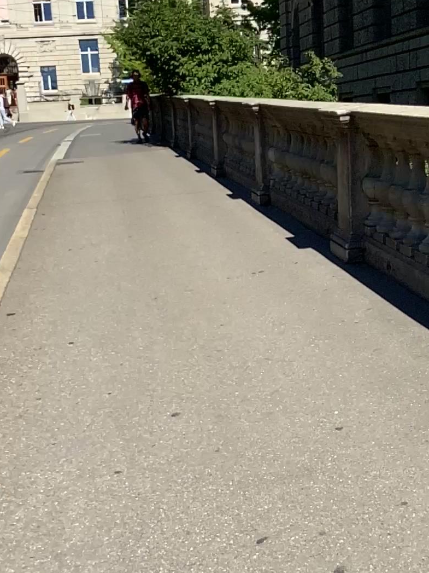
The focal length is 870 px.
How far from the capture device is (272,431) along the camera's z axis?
3.46 m

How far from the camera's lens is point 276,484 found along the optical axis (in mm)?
3002

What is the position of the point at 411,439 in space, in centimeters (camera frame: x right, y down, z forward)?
(73, 57, 322)

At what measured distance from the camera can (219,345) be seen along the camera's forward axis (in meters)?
4.56

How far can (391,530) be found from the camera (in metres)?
2.62

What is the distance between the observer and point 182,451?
3.34 m

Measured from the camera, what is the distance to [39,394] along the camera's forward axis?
4.05 m

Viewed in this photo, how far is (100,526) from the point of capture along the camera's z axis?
2821 millimetres

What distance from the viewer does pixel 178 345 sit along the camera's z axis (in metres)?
4.61

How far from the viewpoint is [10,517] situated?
2.92 m
